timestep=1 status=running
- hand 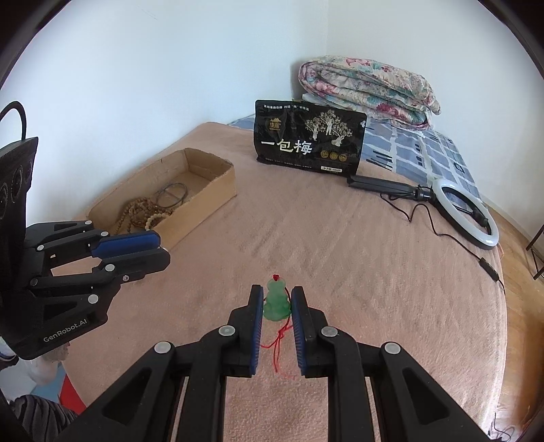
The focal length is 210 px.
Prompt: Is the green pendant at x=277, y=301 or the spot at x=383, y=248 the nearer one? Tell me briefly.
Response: The green pendant at x=277, y=301 is nearer the lens.

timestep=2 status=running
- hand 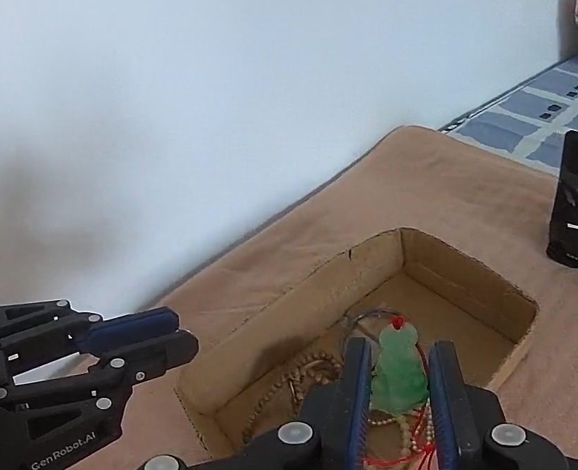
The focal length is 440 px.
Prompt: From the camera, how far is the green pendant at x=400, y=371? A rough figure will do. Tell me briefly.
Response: About 11 centimeters.

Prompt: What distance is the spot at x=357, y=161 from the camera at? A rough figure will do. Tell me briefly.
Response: It's about 63 centimeters away.

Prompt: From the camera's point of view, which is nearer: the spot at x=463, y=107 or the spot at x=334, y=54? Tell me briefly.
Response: Looks like the spot at x=334, y=54.

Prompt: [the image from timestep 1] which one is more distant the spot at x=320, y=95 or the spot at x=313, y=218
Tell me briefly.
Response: The spot at x=320, y=95 is the farther one.

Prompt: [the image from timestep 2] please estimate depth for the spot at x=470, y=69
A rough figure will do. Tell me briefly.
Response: Looks like 71 centimeters.

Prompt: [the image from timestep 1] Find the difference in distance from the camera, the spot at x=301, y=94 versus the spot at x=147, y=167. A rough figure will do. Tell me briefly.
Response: Something like 71 centimeters.

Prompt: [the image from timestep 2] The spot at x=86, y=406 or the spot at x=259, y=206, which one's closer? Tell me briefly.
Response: Looks like the spot at x=86, y=406.

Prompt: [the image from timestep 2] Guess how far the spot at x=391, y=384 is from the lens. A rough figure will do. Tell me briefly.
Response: Its depth is about 11 centimeters.

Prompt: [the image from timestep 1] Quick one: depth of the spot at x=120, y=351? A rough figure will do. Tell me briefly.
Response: 19 centimeters or so.

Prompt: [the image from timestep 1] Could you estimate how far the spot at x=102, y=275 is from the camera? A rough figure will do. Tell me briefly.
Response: About 9 centimeters.

